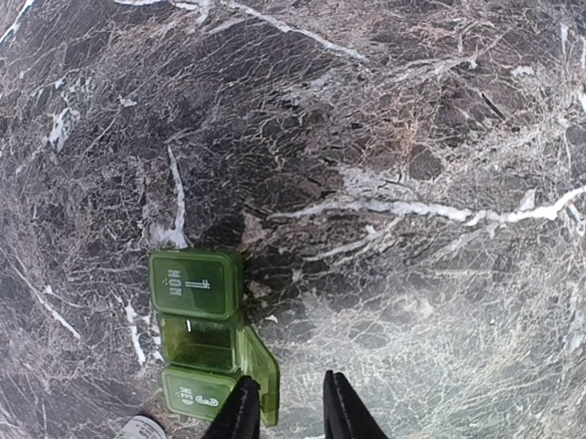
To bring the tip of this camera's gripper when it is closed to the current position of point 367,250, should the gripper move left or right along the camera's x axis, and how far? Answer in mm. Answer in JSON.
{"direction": "right", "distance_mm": 35}

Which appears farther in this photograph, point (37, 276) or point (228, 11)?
point (37, 276)

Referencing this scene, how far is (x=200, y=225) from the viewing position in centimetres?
15.1

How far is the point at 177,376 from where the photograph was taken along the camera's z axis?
0.436 ft

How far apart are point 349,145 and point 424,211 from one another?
0.149 feet

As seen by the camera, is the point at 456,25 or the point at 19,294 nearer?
the point at 456,25

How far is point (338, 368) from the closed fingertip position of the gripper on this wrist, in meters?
0.060

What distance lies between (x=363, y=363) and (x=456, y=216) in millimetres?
84

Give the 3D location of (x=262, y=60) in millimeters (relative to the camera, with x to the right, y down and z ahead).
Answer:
(-11, -78, 140)

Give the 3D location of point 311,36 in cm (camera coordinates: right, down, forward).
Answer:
(1.3, -9.0, 13.5)

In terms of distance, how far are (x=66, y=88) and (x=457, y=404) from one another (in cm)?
30.9

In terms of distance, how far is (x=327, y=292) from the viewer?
143 millimetres

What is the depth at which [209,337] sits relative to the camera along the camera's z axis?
0.142 metres

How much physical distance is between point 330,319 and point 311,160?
0.075m

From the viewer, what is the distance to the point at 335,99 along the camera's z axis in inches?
5.36

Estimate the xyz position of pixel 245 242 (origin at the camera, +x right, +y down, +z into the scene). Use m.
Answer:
(-0.019, 0.010, 0.148)

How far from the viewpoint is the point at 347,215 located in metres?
0.139

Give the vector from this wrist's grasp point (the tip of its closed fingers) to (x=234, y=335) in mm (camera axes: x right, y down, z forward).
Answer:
(-25, -4, 39)

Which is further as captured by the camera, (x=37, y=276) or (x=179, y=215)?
(x=37, y=276)

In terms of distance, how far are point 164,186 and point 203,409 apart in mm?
115

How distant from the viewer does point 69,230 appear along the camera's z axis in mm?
168

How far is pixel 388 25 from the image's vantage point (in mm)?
128

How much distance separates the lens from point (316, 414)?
0.485 feet

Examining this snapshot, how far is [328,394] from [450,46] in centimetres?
15.9

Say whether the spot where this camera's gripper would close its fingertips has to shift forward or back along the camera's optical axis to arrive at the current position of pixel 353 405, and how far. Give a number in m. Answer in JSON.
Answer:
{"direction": "back", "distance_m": 0.023}
